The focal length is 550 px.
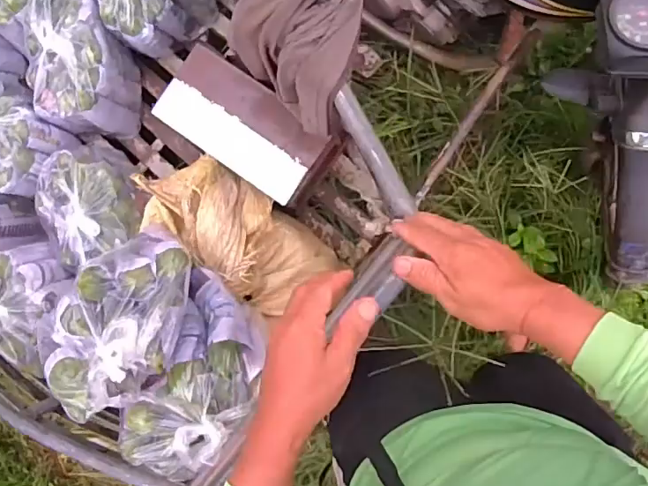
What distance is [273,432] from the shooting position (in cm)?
42.8

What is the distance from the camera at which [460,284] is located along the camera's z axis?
0.462m

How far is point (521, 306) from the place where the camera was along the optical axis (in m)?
0.433

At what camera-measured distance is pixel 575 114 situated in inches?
40.18

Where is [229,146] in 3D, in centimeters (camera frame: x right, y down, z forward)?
(-16.2, -16.2, 90.3)

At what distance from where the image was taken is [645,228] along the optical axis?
840 mm

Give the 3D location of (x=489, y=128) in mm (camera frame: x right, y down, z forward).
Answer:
(362, -256, 1145)

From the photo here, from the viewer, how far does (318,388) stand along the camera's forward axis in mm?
439

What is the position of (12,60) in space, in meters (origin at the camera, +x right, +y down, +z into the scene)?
(-0.723, -0.406, 1.036)

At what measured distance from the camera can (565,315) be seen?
16.42 inches

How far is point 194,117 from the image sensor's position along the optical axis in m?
0.913

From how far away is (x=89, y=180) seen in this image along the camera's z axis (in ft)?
2.951

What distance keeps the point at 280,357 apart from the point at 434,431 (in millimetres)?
203

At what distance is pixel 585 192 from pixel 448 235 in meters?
0.786
